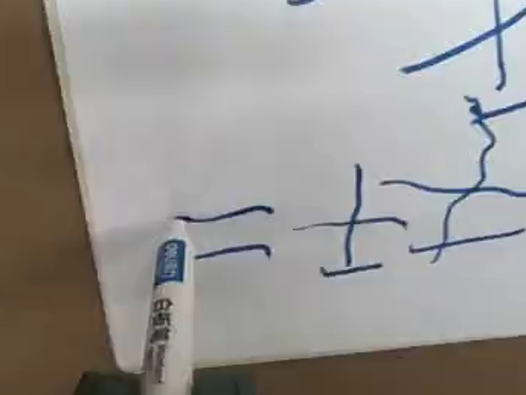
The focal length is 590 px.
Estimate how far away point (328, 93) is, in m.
0.234
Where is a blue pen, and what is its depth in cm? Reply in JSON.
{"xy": [168, 350], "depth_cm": 15.1}
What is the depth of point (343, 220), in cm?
25.7
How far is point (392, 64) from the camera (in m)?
0.230
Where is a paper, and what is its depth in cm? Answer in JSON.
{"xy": [339, 55], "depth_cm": 22.8}
